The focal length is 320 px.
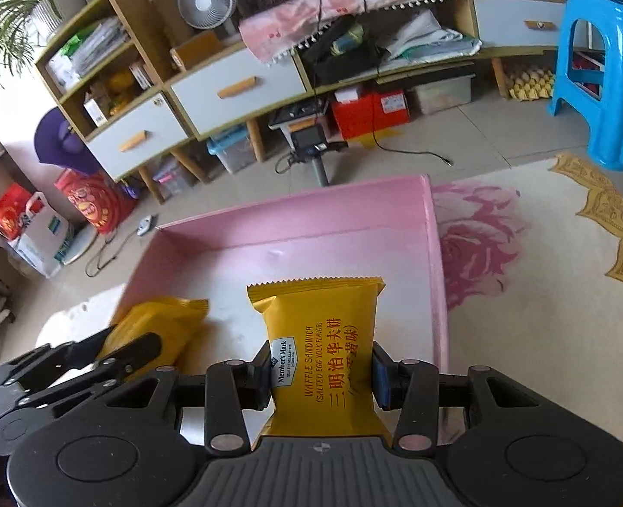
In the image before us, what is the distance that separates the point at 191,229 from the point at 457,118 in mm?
912

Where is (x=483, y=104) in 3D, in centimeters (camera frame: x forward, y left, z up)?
(88.4, -56.9, 50.8)

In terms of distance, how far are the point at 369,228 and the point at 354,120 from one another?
787mm

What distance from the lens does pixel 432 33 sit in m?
0.735

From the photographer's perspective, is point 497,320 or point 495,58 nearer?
point 497,320

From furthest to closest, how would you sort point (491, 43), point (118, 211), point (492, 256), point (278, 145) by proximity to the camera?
point (118, 211) → point (278, 145) → point (491, 43) → point (492, 256)

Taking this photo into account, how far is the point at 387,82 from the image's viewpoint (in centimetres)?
84.4

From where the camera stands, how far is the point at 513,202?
22.0 centimetres

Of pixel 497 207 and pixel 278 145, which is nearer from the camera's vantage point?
pixel 497 207

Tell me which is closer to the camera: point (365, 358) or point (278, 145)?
point (365, 358)

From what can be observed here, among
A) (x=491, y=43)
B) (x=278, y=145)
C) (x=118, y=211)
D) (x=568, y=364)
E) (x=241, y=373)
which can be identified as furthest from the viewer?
(x=118, y=211)

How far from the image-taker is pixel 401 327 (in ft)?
0.627

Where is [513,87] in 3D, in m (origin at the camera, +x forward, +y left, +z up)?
(0.845, -0.690, 0.590)

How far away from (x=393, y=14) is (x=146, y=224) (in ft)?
3.567

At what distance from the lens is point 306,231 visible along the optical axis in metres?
0.262

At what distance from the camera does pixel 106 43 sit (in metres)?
0.648

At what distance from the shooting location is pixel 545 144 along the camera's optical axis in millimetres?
688

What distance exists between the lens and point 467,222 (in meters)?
0.224

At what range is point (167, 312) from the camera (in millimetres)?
222

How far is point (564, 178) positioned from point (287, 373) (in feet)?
0.923

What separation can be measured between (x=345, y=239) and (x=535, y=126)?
896mm

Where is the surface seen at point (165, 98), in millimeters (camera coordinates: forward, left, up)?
(824, 444, 473)

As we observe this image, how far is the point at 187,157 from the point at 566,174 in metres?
1.087
